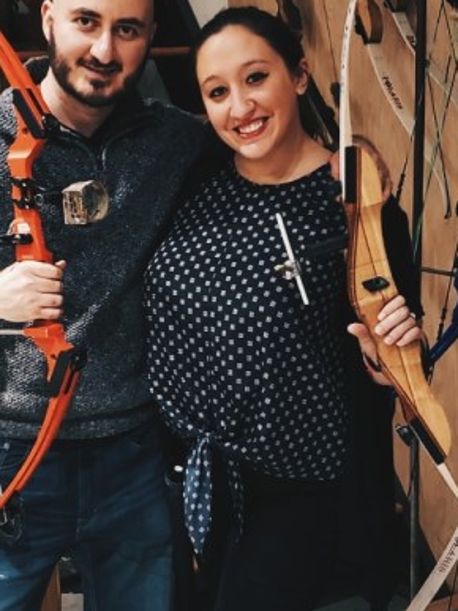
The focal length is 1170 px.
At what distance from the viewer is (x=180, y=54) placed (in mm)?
4051

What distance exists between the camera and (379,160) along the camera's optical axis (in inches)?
63.5

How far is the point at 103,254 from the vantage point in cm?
177

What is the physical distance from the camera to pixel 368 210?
1588 millimetres

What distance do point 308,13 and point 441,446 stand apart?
1.84m

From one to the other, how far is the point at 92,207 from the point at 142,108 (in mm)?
265

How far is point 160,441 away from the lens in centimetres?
193

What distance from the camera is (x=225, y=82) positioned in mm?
1670

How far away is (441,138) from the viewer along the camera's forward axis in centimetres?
291

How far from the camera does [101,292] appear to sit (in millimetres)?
1777

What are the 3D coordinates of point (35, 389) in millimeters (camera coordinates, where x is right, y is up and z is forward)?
(-297, -129, 1783)

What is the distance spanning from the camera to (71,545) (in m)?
1.91

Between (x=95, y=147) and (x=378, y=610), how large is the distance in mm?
1030

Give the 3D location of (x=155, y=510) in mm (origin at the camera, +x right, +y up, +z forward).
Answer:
(-122, -342, 1930)

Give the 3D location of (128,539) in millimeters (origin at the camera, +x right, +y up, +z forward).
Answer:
(-166, -388, 1918)

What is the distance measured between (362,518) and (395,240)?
22.0 inches

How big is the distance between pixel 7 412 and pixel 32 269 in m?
0.34

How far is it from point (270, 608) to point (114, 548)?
12.3 inches
